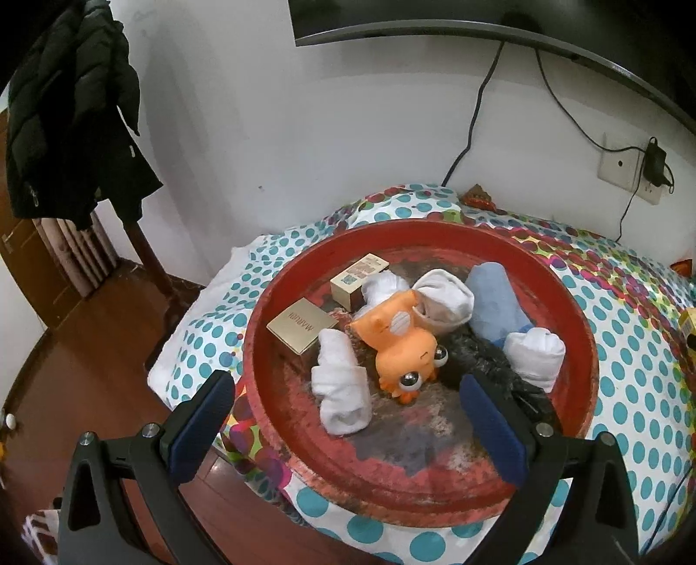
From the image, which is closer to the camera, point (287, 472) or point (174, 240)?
point (287, 472)

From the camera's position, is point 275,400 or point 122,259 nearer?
point 275,400

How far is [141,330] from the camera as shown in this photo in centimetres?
115.5

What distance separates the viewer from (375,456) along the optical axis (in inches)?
6.70

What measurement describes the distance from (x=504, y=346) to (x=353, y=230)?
0.217 metres

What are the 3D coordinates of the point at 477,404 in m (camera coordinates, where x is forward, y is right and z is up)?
(0.088, 0.050, -0.042)

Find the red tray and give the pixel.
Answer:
(584, 373)

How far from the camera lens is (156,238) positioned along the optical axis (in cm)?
110.2

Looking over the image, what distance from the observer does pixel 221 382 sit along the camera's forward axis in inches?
3.55

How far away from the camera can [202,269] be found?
1.070 metres

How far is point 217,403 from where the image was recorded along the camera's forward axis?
0.279ft

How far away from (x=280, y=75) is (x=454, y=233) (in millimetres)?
464

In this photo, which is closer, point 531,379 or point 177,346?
point 531,379

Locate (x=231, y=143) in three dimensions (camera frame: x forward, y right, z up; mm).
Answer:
(561, -297, 390)

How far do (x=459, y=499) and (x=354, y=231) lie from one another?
0.983ft

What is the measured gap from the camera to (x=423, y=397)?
0.201 m

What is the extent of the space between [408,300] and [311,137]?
1.507 ft

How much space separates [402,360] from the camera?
0.181 m
